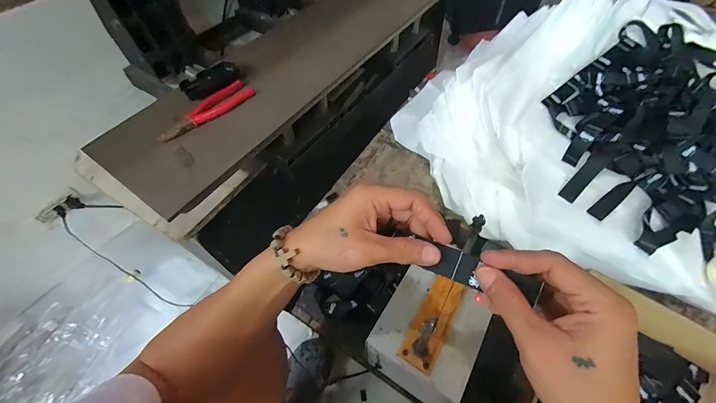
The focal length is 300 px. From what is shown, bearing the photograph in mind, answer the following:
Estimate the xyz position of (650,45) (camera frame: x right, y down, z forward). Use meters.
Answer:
(0.565, -0.301, 0.583)

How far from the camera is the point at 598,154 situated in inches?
19.28

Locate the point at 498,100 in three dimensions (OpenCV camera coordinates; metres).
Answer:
(0.246, -0.176, 0.528)

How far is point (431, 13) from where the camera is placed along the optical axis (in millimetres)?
1251

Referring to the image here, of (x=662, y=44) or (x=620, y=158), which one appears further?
(x=662, y=44)

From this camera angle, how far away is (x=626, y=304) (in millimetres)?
184

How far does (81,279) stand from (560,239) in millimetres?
1314

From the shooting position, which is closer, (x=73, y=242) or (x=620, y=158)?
(x=620, y=158)

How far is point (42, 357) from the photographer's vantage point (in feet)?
2.192

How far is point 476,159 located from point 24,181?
1.158 metres

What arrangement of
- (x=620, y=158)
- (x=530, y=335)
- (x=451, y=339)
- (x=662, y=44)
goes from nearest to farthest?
(x=530, y=335) → (x=451, y=339) → (x=620, y=158) → (x=662, y=44)

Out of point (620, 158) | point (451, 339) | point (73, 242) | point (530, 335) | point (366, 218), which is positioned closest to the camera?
point (530, 335)

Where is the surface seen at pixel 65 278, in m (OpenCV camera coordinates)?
(-0.909, 0.239, 0.940)

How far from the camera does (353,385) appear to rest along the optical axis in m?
0.763

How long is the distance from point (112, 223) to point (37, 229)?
166 mm

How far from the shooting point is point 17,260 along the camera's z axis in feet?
2.818

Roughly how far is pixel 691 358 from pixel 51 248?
1.455 meters

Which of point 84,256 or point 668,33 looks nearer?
point 668,33

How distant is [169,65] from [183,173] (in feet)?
1.919

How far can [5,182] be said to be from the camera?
80.3 centimetres

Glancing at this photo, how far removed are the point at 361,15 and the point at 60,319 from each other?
107.0cm

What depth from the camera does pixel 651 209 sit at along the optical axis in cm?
47.1

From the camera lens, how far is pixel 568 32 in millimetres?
595
